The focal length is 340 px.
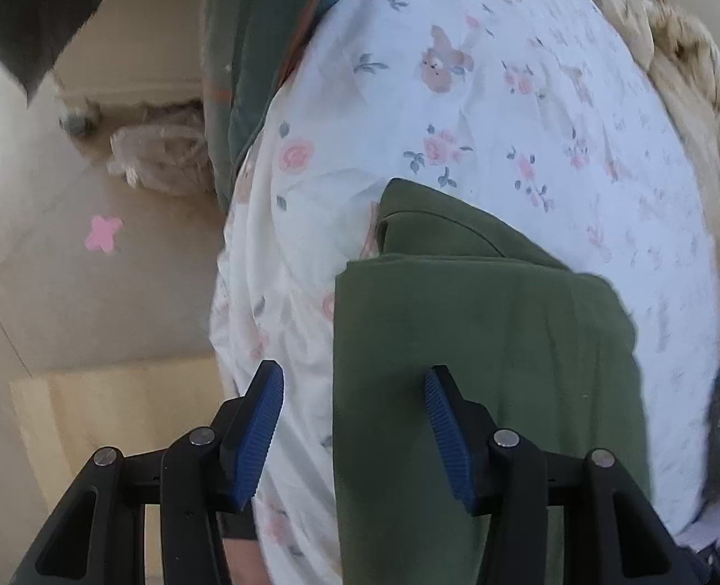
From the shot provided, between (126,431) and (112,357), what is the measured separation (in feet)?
0.56

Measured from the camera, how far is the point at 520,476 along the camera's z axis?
63mm

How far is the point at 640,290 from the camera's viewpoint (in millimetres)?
291

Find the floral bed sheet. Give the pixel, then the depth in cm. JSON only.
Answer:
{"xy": [490, 112], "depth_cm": 21.9}

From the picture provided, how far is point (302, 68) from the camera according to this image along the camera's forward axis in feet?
0.54

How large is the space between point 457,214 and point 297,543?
0.680 ft

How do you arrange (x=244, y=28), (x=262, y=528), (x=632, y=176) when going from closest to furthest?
(x=244, y=28) → (x=262, y=528) → (x=632, y=176)

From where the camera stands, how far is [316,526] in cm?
15.7

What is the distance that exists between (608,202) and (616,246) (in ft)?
0.16

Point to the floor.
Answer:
(17, 261)

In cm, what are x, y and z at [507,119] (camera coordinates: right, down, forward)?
(11.5, -13.4, 22.6)

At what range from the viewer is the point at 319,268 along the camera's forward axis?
163mm

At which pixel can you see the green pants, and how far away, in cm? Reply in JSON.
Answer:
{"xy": [484, 372], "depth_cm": 13.6}

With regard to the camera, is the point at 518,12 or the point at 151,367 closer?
the point at 518,12

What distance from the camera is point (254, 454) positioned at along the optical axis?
0.08m

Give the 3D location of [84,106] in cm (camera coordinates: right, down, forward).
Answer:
(-52.9, -35.6, 42.4)

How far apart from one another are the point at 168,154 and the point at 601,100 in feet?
2.12

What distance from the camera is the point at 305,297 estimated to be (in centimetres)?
16.4

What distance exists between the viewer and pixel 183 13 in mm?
289

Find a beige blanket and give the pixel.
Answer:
(711,112)

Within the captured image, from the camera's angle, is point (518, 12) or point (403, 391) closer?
point (403, 391)
